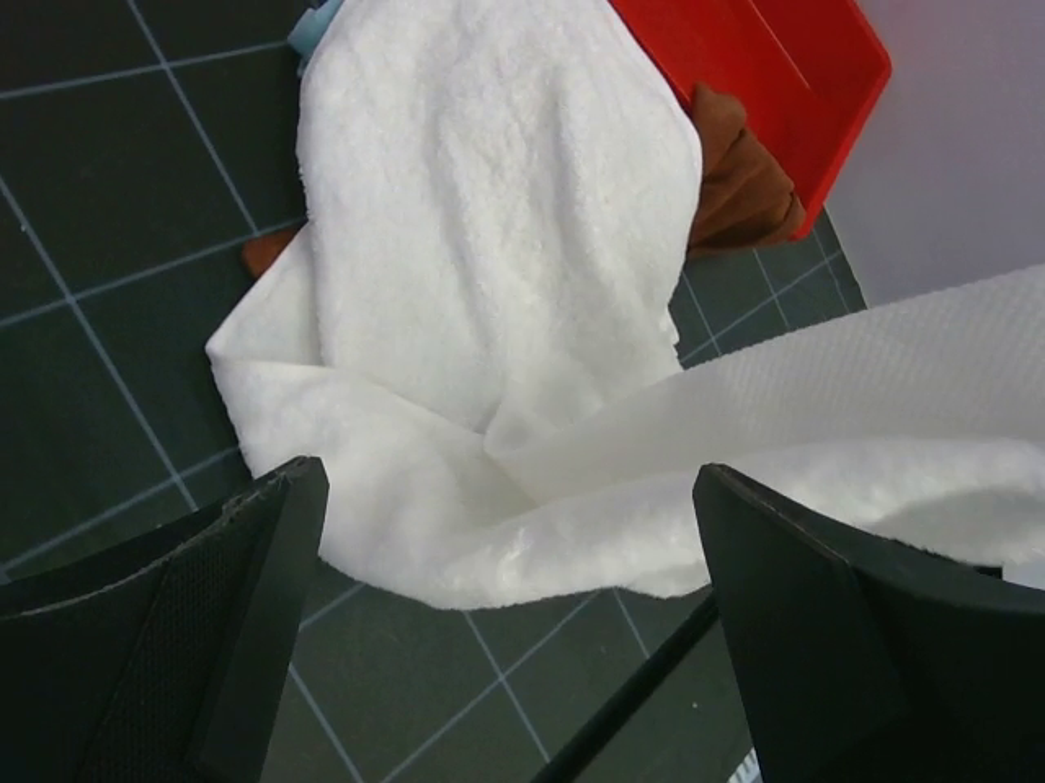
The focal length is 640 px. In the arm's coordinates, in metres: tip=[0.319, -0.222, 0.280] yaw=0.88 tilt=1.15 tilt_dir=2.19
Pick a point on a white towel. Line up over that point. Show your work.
White towel: pixel (459, 341)
Spot straight below the gripper: (291, 505)
Error right in the picture ~ 0.098 m
Error up in the picture ~ 0.108 m
Picture right, in the arm's axes = (cos(yaw), sin(yaw)) = (cos(0.88), sin(0.88)) = (0.637, 0.771)
Picture up, in the arm's axes = (-sin(yaw), cos(yaw)) = (-0.771, 0.637)
Move = error right * picture right + error up * picture up = 0.098 * (0.637, 0.771) + 0.108 * (-0.771, 0.637) = (-0.021, 0.144) m
Target = tip + move = (0.319, -0.222) + (-0.021, 0.144) = (0.298, -0.078) m
Distance to move = sqrt((-0.021)**2 + 0.144**2) = 0.146 m
Lined up already (within 0.02 m)? 0.146 >= 0.02, so no
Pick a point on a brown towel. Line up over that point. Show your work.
Brown towel: pixel (748, 207)
Spot straight below the gripper: (291, 505)
Error right in the picture ~ 0.316 m
Error up in the picture ~ 0.234 m
Picture right, in the arm's axes = (cos(yaw), sin(yaw)) = (cos(0.88), sin(0.88)) = (0.637, 0.771)
Picture up, in the arm's axes = (-sin(yaw), cos(yaw)) = (-0.771, 0.637)
Move = error right * picture right + error up * picture up = 0.316 * (0.637, 0.771) + 0.234 * (-0.771, 0.637) = (0.021, 0.393) m
Target = tip + move = (0.319, -0.222) + (0.021, 0.393) = (0.340, 0.171) m
Distance to move = sqrt(0.021**2 + 0.393**2) = 0.394 m
Lined up already (within 0.02 m)? 0.394 >= 0.02, so no
